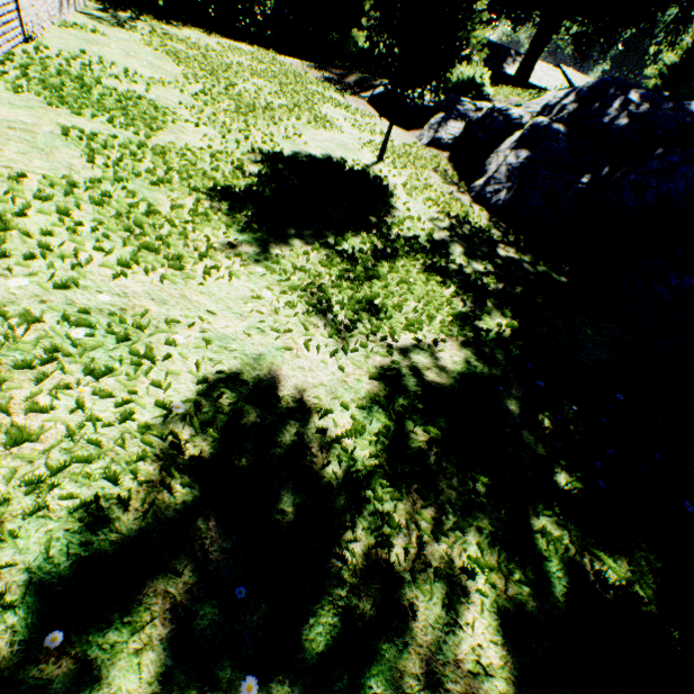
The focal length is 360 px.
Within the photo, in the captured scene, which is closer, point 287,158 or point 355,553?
point 355,553

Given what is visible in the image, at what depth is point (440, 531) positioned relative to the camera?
7.72ft

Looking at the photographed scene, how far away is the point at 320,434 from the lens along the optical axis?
2.66 metres

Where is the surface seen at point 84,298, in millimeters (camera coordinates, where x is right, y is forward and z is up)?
(-1929, 2643, 359)

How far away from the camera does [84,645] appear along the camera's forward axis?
4.83 feet

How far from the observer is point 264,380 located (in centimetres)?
285

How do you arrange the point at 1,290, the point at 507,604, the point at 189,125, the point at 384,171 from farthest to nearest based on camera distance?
1. the point at 384,171
2. the point at 189,125
3. the point at 1,290
4. the point at 507,604

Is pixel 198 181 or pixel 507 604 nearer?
pixel 507 604

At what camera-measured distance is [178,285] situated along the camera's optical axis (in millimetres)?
3215

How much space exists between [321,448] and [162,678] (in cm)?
138

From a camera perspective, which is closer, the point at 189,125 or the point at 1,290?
the point at 1,290

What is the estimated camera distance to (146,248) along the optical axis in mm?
3300

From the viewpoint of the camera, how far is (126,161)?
4521mm

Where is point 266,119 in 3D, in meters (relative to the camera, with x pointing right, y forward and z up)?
(-1.84, 8.12, 5.16)

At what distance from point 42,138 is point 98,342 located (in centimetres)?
379

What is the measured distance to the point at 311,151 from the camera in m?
7.57

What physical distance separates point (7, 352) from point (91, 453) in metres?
0.84

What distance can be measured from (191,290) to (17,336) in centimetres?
129

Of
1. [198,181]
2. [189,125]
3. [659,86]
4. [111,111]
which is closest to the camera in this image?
[198,181]

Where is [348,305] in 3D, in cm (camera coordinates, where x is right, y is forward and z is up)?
(1, 388, 45)

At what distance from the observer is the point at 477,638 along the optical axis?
2.01m

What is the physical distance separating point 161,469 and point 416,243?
4854 millimetres

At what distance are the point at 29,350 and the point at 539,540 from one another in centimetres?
354
